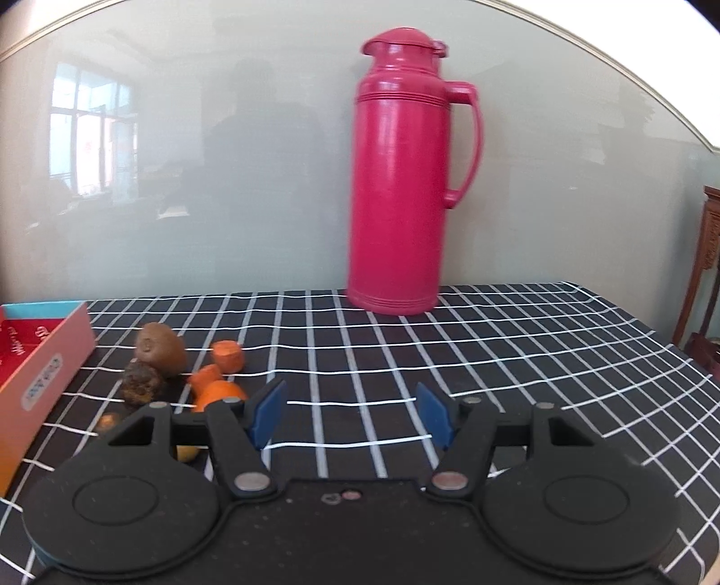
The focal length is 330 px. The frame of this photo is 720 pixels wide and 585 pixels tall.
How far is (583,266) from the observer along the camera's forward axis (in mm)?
632

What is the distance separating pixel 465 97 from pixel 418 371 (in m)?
0.341

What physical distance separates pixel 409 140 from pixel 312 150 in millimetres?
167

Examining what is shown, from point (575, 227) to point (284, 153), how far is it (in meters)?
0.602

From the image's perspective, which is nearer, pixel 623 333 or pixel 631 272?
pixel 623 333

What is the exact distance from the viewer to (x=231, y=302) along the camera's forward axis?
464mm

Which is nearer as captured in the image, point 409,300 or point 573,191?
point 409,300

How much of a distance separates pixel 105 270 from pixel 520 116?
0.804 meters

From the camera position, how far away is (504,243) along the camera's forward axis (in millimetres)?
578

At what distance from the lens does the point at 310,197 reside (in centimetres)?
49.9

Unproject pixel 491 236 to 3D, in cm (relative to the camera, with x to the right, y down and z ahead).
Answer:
(25.4, -12.9, 56.9)

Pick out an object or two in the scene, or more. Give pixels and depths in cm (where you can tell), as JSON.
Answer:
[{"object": "kiwi", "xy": [161, 348], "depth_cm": 25.8}, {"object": "small mandarin", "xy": [221, 394]}, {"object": "dark wrinkled fruit", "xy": [143, 387], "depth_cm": 23.3}, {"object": "pink thermos jug", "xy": [405, 180], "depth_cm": 39.5}]

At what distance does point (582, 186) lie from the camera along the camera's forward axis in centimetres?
56.0

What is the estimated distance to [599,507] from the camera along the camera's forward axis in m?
0.040

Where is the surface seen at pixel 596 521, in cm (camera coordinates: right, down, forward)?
(4.2, 3.7, 3.7)

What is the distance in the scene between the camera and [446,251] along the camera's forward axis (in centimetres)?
56.7

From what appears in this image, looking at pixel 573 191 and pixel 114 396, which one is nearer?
pixel 114 396

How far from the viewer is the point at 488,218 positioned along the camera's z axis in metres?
0.557
